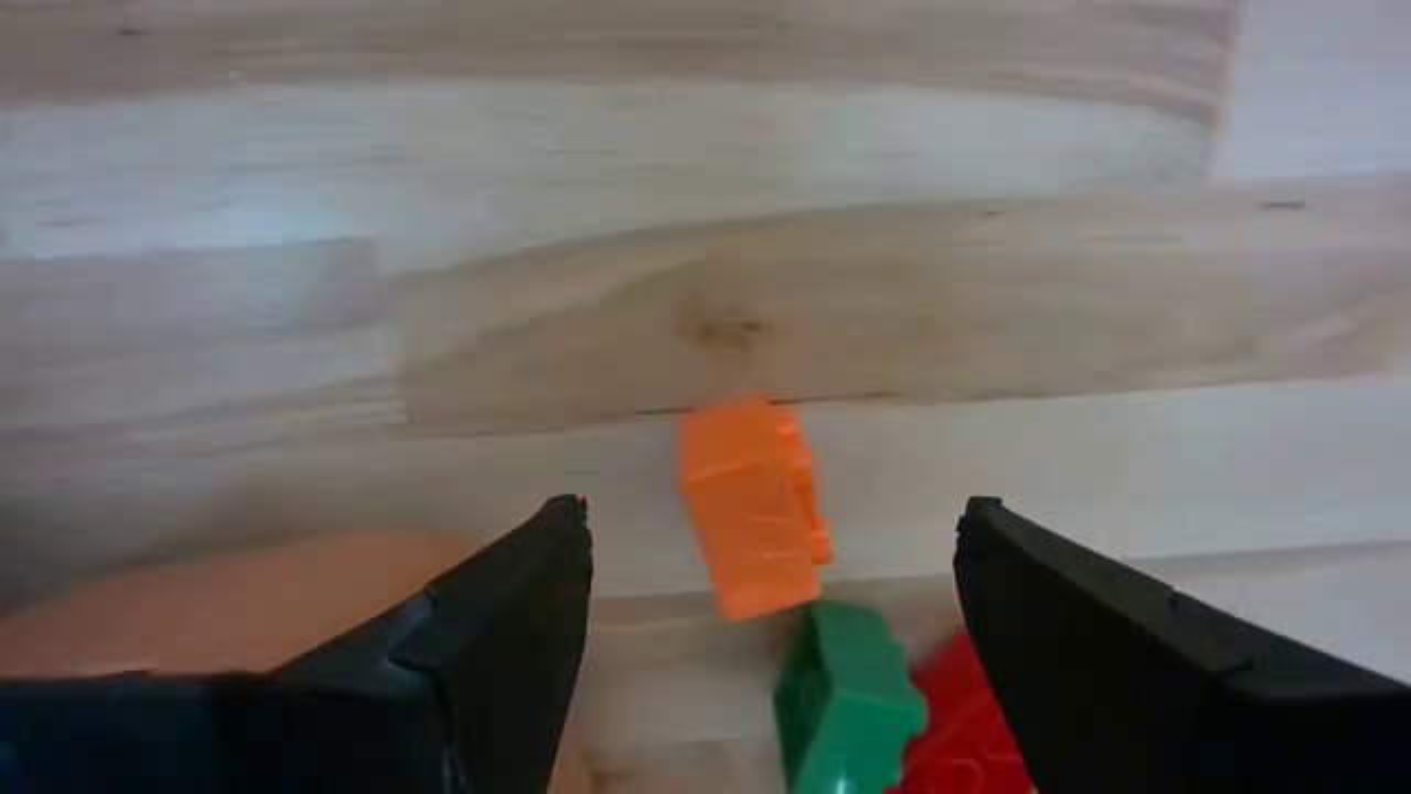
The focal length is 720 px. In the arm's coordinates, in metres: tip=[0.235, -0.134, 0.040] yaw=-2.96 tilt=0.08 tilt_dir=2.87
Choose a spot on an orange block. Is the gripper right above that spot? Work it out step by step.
Orange block: pixel (755, 508)
Spot straight below the gripper: (763, 477)
Offset right in the picture: about -0.002 m
Offset up in the picture: about -0.006 m
Picture right, in the arm's axes = (cos(yaw), sin(yaw)) = (cos(-2.96), sin(-2.96)) = (-0.984, -0.181)
Picture up, in the arm's axes = (-sin(yaw), cos(yaw)) = (0.181, -0.984)
Move = offset right * picture right + offset up * picture up = -0.002 * (-0.984, -0.181) + (-0.006) * (0.181, -0.984) = (0.001, 0.006) m
New position = tip + move = (0.235, -0.134) + (0.001, 0.006) = (0.236, -0.128) m
Length of the move = sqrt(0.001^2 + 0.006^2) = 0.006 m
Lined up (within 0.02 m)? 0.006 < 0.02, so yes
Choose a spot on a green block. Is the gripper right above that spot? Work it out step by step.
Green block: pixel (849, 700)
Spot straight below the gripper: (763, 477)
Offset right in the picture: about 0.018 m
Offset up in the picture: about -0.052 m
Picture right, in the arm's axes = (cos(yaw), sin(yaw)) = (cos(-2.96), sin(-2.96)) = (-0.984, -0.181)
Picture up, in the arm's axes = (-sin(yaw), cos(yaw)) = (0.181, -0.984)
Move = offset right * picture right + offset up * picture up = 0.018 * (-0.984, -0.181) + (-0.052) * (0.181, -0.984) = (-0.027, 0.048) m
New position = tip + move = (0.235, -0.134) + (-0.027, 0.048) = (0.208, -0.086) m
Length of the move = sqrt((-0.027)^2 + 0.048^2) = 0.055 m
Lined up (within 0.02 m)? 0.055 >= 0.02, so no
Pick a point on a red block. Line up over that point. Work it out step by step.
Red block: pixel (964, 722)
Spot straight below the gripper: (763, 477)
Offset right in the picture: about 0.048 m
Offset up in the picture: about -0.068 m
Picture right, in the arm's axes = (cos(yaw), sin(yaw)) = (cos(-2.96), sin(-2.96)) = (-0.984, -0.181)
Picture up, in the arm's axes = (-sin(yaw), cos(yaw)) = (0.181, -0.984)
Move = offset right * picture right + offset up * picture up = 0.048 * (-0.984, -0.181) + (-0.068) * (0.181, -0.984) = (-0.060, 0.058) m
New position = tip + move = (0.235, -0.134) + (-0.060, 0.058) = (0.175, -0.076) m
Length of the move = sqrt((-0.060)^2 + 0.058^2) = 0.083 m
Lined up to begin with (within 0.02 m)? 0.083 >= 0.02, so no
